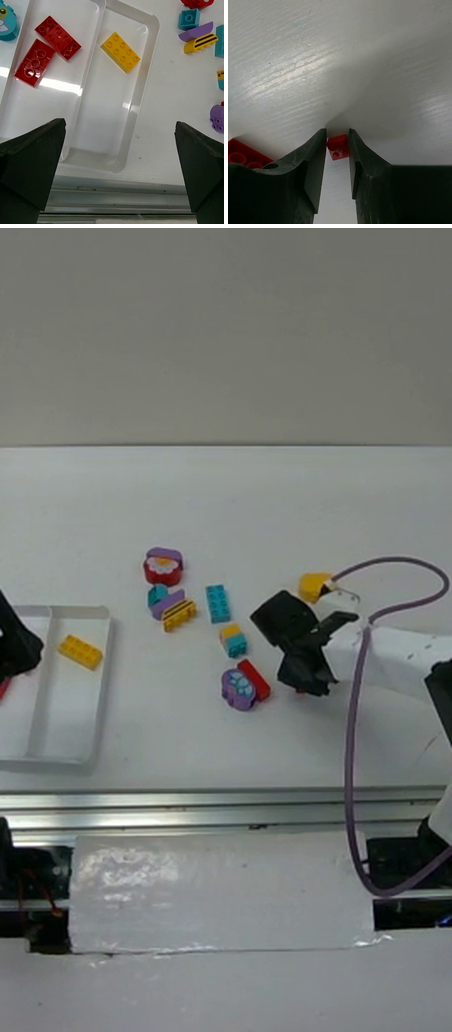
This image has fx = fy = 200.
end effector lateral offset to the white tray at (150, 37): 4.6cm to the right
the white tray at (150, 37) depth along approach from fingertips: 23.7cm
